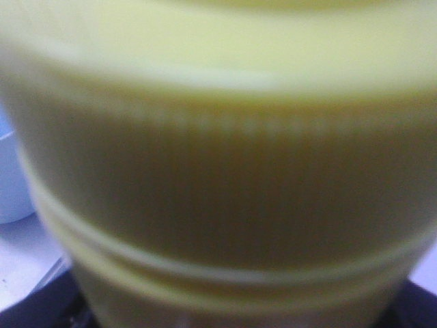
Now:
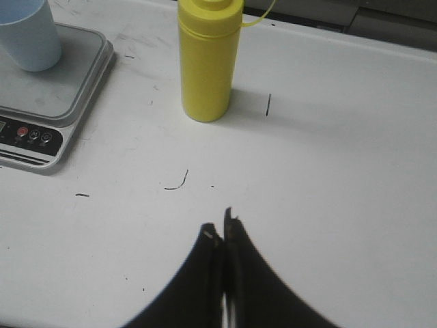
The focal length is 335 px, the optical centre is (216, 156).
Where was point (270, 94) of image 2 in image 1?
out of view
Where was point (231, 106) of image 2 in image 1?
out of view
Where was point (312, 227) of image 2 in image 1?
out of view
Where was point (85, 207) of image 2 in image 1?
out of view
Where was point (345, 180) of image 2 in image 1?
out of view
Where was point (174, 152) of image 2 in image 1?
out of view
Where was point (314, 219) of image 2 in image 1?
out of view
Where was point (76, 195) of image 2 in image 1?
out of view
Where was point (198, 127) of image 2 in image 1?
out of view
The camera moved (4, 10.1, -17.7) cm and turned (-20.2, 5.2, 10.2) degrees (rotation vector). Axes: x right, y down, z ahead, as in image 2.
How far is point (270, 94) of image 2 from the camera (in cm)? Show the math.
In image 1: out of view, so can't triangulate
Depth by eye: about 47.5 cm
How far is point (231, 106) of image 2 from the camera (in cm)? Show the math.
In image 1: out of view, so can't triangulate
Depth by eye: about 46.0 cm
